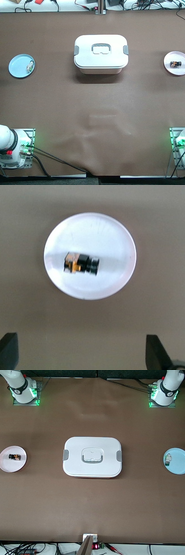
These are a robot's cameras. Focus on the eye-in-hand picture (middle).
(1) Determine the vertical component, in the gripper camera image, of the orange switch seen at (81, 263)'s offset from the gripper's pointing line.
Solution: 0.9 inches up
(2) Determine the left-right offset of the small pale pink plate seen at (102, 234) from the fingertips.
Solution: 0.9 inches to the right
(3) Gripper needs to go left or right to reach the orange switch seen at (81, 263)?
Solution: Left
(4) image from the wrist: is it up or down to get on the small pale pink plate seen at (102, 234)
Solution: Up
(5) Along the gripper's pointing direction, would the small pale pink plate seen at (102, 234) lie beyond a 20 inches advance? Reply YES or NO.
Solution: NO
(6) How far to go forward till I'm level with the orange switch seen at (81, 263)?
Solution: Approx. 10.3 inches
